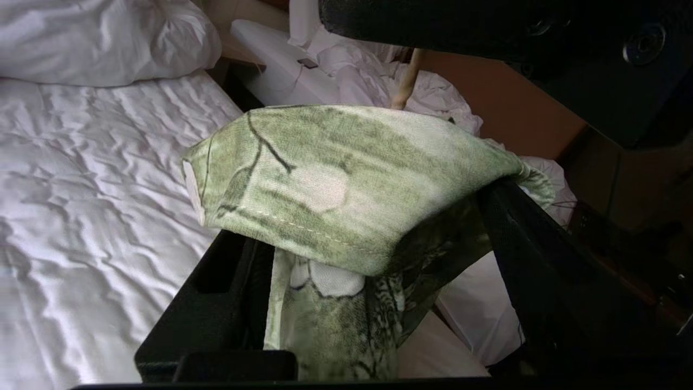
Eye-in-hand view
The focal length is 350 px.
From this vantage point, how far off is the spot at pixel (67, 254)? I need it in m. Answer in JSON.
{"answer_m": 0.46}
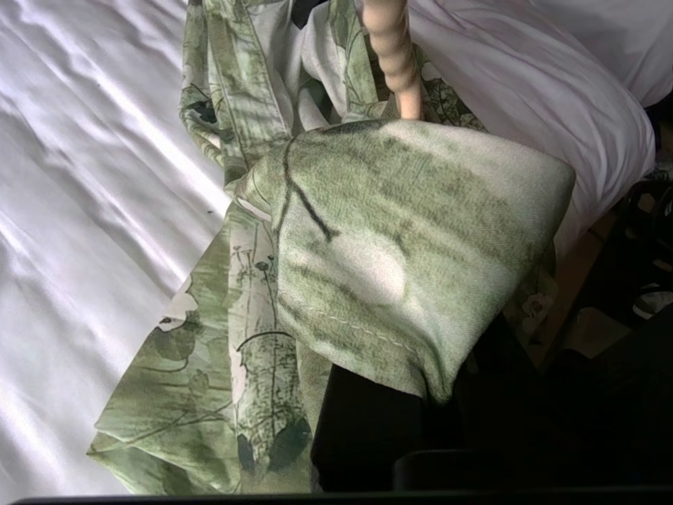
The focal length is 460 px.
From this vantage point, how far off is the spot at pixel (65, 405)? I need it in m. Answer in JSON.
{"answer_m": 0.29}
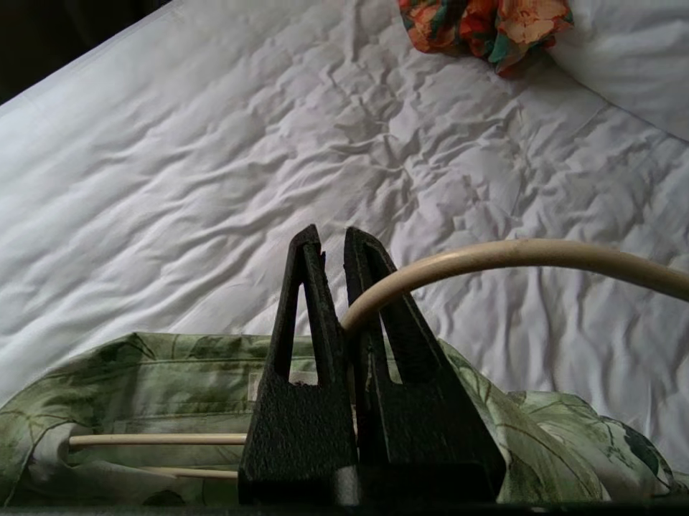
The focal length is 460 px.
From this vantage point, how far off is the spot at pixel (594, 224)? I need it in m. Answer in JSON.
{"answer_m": 0.68}
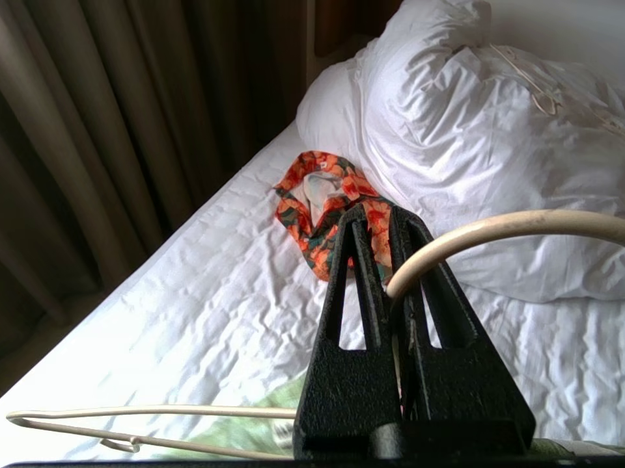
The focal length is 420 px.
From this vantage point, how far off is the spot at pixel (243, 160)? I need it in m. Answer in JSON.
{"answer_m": 2.09}
